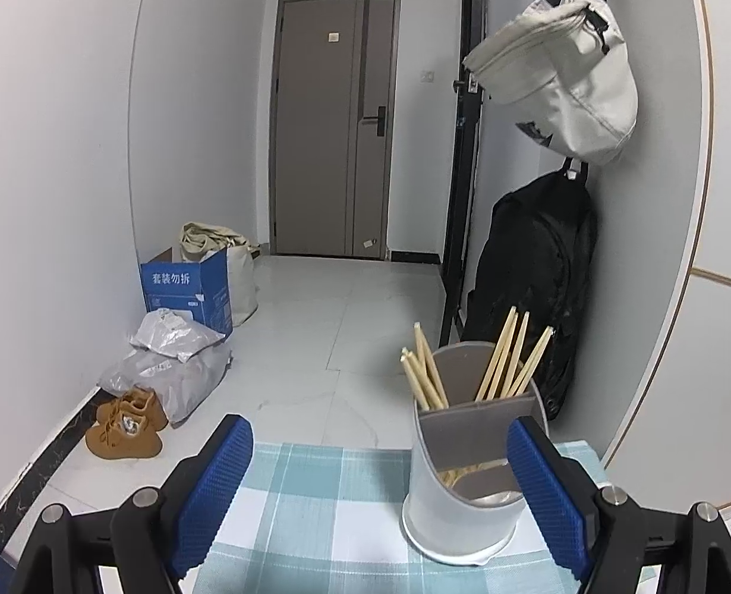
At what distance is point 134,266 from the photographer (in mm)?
1166

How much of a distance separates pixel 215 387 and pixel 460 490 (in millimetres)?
1101

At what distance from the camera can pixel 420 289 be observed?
2101 millimetres

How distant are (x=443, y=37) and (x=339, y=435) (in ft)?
8.07

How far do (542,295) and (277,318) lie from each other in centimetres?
138.4

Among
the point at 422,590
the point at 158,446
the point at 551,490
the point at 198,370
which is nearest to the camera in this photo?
the point at 551,490

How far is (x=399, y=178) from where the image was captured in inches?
94.72

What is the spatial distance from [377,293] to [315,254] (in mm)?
821

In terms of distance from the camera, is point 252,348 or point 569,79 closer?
point 569,79

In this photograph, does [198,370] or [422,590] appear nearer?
[422,590]

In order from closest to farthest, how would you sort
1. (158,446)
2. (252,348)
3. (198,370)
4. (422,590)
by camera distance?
(422,590)
(158,446)
(198,370)
(252,348)

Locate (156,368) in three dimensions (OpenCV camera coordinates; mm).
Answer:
(-673, 217, 1022)

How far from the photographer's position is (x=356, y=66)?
6.963 ft

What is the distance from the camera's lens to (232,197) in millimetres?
2068

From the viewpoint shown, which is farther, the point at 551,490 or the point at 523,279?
the point at 523,279

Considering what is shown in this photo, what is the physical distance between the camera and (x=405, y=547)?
28.1cm

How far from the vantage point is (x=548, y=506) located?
0.07m

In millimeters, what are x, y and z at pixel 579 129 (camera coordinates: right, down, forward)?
(266, -218, 372)

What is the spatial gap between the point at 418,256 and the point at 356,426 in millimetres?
1744

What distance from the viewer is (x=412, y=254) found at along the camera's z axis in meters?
2.59

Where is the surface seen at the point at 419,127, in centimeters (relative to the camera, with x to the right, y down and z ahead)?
(34.9, -114.1, 225.9)

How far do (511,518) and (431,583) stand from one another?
0.310ft

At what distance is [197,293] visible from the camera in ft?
4.04
